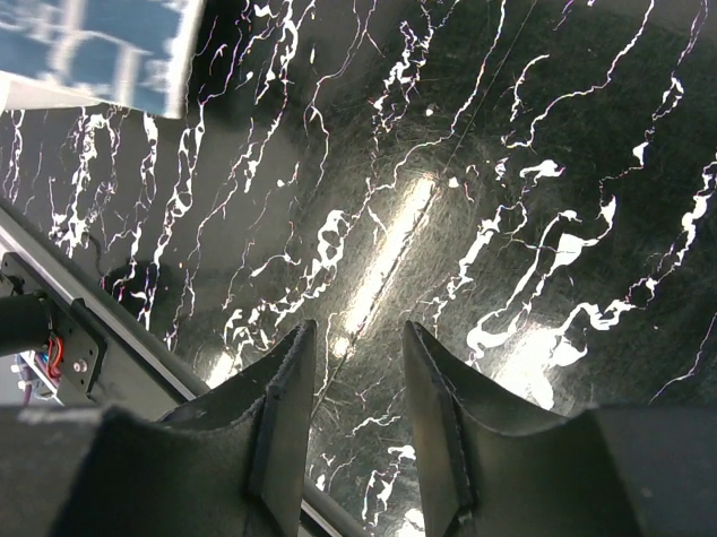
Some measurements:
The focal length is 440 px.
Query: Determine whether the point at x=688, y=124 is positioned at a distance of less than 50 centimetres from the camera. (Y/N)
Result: Y
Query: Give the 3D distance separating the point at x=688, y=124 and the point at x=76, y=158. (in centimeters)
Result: 52.4 centimetres
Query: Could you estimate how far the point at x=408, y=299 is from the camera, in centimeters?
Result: 30.2 centimetres
